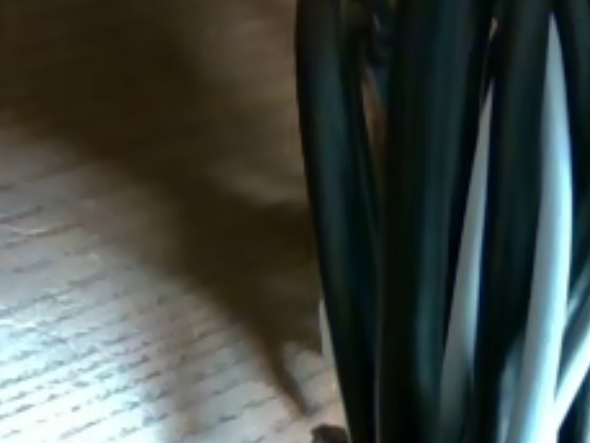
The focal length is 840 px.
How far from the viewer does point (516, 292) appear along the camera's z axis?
7.8cm

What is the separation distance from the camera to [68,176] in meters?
0.149

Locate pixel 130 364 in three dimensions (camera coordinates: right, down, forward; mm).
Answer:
(-29, 26, 159)

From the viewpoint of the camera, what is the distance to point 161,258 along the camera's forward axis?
158 mm

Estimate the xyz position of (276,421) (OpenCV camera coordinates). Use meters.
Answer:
(-0.003, 0.042, 0.176)

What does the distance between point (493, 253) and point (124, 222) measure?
0.090 metres

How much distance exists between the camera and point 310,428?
18.0 centimetres

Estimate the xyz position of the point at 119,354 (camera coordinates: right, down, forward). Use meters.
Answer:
(-0.031, 0.024, 0.158)

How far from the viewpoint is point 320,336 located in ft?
0.581

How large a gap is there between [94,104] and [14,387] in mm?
50

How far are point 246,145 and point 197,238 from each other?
19mm

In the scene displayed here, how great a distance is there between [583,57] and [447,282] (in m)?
0.028

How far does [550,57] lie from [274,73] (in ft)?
0.280

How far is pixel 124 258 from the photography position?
15.5 cm

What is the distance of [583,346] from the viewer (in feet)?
0.256

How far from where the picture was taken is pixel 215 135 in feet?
0.520

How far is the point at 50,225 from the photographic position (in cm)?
14.9
